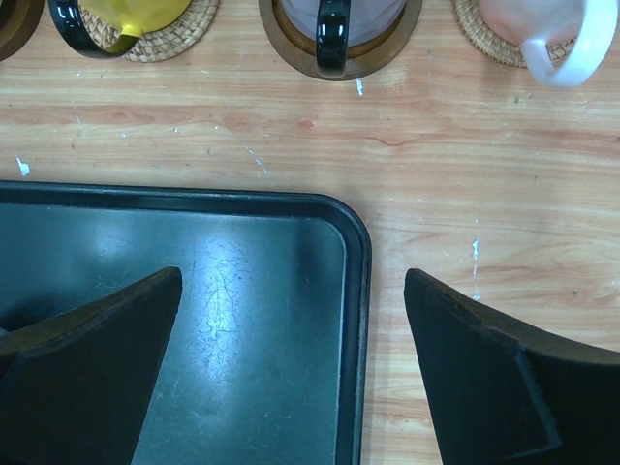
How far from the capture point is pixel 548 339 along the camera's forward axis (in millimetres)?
80

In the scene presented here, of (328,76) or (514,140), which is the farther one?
(514,140)

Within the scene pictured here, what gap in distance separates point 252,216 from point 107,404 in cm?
17.6

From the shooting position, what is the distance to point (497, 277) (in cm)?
25.3

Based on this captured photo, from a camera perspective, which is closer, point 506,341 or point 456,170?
point 506,341

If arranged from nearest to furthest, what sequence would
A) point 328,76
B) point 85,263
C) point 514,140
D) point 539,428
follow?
point 539,428 < point 328,76 < point 514,140 < point 85,263

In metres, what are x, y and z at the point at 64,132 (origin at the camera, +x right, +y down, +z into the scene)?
(-0.178, -0.072, 0.274)

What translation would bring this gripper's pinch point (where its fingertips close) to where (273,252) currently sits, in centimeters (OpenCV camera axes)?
(-1.7, -0.4, 11.4)

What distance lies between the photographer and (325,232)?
26.0 centimetres

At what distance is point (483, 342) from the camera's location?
0.282 ft

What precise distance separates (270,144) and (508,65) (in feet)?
0.554

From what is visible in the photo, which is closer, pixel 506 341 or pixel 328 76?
pixel 506 341

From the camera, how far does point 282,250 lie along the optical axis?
0.860ft

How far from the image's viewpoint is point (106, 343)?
96mm

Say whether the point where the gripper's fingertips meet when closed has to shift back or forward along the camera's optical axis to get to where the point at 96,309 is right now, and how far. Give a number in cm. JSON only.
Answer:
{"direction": "back", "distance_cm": 5.0}

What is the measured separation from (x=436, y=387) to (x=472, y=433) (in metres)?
0.024

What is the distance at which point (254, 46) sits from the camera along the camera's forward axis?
26.3 centimetres

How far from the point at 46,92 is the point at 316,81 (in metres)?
0.199

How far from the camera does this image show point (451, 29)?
0.253 metres

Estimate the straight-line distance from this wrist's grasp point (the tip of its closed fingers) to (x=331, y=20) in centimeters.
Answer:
12.1

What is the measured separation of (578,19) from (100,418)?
9.56 inches

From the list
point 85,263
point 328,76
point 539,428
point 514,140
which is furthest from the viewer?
point 85,263

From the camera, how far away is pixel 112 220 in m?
0.270

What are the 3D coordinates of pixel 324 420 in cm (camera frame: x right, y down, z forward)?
(1.2, 13.3, 26.1)

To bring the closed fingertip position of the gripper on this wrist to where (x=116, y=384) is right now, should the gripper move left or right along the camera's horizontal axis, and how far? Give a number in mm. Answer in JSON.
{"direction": "left", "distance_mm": 45}

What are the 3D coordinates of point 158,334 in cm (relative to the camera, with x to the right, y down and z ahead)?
(-5.1, 3.6, 12.9)

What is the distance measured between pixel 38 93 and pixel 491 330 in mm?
330
